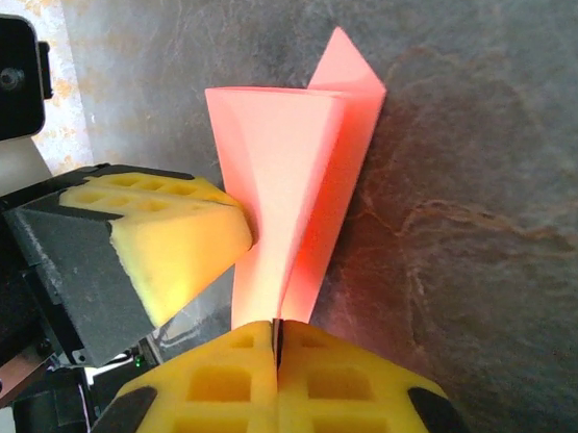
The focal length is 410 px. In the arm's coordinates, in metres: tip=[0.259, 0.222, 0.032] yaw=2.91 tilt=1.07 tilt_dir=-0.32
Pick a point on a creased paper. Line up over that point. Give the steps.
Creased paper: at (293, 173)
Going straight down, the gripper lands at: (343, 318)
Gap right in the picture ≈ -0.016 m
Gap up in the picture ≈ 0.035 m
Picture right, in the arm's axes = (cos(yaw), sin(yaw)) = (cos(2.91), sin(2.91)) = (-0.973, 0.230)
Picture up, in the arm's axes = (-sin(yaw), cos(yaw)) = (-0.230, -0.973)
Move = gap right × picture right + gap up × picture up = -0.016 × (-0.973, 0.230) + 0.035 × (-0.230, -0.973) = (0.008, -0.038) m
Goal = tip + move = (0.259, 0.222) + (0.008, -0.038) = (0.267, 0.184) m
Length of the move = √(0.008² + (-0.038)²) = 0.039 m
Lined up already (within 0.02 m)? 0.039 ≥ 0.02, so no
